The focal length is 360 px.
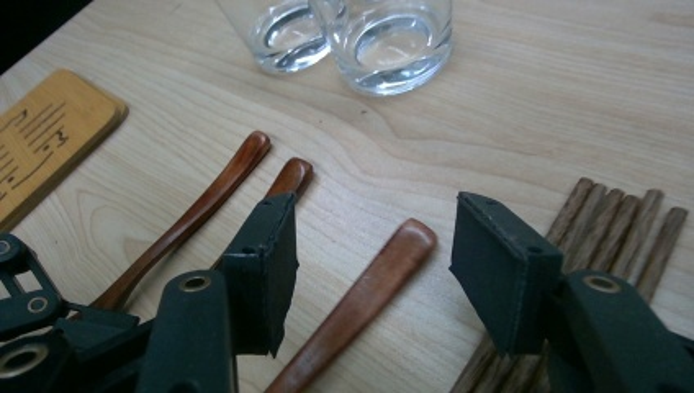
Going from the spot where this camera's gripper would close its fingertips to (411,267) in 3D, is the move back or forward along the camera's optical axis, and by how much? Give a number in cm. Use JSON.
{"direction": "forward", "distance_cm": 2.3}

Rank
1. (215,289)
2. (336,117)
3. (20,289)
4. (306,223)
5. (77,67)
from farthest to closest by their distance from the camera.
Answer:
(77,67), (336,117), (306,223), (20,289), (215,289)

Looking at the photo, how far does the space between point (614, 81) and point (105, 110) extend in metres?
0.31

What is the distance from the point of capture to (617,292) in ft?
0.21

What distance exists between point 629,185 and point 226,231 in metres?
0.17

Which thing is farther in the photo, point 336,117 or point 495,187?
point 336,117

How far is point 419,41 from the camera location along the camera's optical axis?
17.7 cm

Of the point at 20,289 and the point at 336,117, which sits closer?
the point at 20,289

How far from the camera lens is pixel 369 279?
0.452ft

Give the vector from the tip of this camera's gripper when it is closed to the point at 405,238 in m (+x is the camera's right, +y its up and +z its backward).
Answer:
(0.015, -0.010, -0.030)

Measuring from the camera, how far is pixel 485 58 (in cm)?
18.1

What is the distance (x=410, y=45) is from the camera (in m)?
0.18

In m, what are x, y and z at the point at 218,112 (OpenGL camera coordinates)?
(-0.082, 0.054, -0.228)

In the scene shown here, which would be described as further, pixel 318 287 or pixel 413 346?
pixel 318 287

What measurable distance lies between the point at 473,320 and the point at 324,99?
13.9 cm

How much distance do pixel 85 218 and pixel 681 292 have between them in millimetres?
283

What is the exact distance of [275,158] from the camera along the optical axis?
0.19m

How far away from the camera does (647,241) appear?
116 mm

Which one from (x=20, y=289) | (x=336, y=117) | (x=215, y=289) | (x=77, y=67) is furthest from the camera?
(x=77, y=67)

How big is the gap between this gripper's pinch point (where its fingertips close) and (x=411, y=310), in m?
0.04

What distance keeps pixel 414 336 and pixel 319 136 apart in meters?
0.11

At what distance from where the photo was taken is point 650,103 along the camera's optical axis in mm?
142

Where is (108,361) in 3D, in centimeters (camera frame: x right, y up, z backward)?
(-4.1, -2.8, -6.1)

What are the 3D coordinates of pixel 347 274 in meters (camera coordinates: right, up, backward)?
(0.001, -0.032, -0.145)

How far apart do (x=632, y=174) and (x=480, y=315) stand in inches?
3.61

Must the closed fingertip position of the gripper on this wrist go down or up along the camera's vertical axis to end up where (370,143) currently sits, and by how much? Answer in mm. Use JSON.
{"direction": "up", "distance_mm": 33}

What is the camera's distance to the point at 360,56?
0.18 meters
